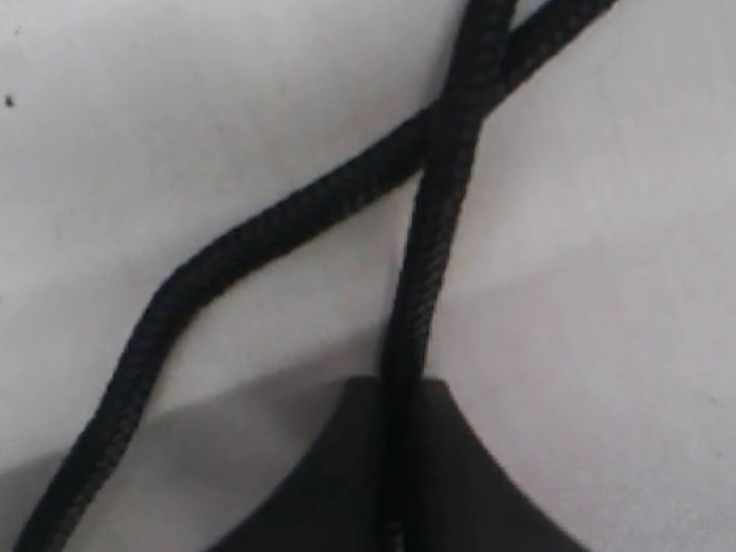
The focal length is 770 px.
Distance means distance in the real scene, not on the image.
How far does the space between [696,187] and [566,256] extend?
2.0 centimetres

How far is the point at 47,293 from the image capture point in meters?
0.103

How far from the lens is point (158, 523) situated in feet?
0.380

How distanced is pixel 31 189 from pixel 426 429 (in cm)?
5.9

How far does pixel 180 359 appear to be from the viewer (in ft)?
0.356

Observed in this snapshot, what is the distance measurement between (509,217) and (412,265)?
1.5 cm

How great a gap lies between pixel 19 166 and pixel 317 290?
0.041m

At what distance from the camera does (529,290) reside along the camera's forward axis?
111 mm

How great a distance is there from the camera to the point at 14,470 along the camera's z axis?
11.1 centimetres

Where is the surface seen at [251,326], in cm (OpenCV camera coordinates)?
(-1.6, 0.7, 10.8)

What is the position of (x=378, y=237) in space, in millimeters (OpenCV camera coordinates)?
(1, -5, 106)

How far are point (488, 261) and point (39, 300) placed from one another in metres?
0.061

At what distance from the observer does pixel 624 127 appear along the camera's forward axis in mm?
104

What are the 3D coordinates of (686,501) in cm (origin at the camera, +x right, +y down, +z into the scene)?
(5.1, 3.6, 12.6)

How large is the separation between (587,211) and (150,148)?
0.196 ft

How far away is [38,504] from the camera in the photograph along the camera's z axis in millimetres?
110

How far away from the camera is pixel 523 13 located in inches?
3.92

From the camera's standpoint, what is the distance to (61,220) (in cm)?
10.0
